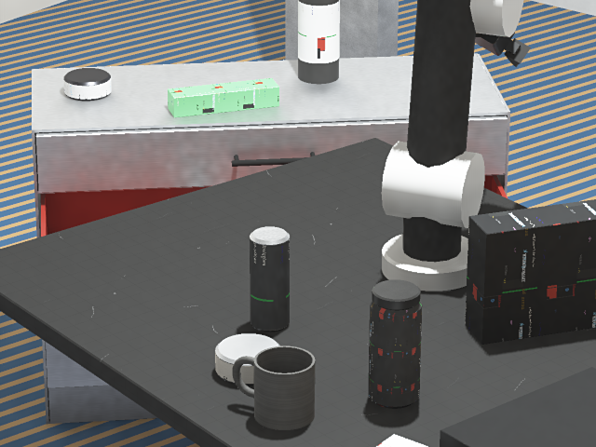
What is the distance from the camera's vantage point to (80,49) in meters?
5.938

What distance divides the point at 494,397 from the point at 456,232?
351mm

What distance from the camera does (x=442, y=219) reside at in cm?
303.4

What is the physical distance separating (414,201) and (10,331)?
1.586 metres

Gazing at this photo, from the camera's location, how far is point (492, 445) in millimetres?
2589

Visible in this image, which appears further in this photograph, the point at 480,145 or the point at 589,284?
the point at 480,145

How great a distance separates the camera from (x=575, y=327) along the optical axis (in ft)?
9.689

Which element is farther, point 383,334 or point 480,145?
point 480,145

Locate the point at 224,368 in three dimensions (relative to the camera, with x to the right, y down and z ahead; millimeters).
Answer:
(-93, 184, 2811)

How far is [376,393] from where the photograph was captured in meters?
2.754

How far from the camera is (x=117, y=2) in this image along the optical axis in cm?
630.5

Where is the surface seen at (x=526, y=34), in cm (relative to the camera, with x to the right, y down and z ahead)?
(62.6, -51.6, 605.7)

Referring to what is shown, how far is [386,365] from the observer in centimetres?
273.0

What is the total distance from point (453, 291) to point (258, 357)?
1.432ft

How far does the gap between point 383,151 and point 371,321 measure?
0.840m

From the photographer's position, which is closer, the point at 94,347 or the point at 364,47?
the point at 94,347

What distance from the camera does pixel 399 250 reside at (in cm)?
310.6

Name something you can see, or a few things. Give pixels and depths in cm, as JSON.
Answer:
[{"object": "can", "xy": [269, 278], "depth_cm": 291.3}, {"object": "jar", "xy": [395, 344], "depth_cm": 271.5}]
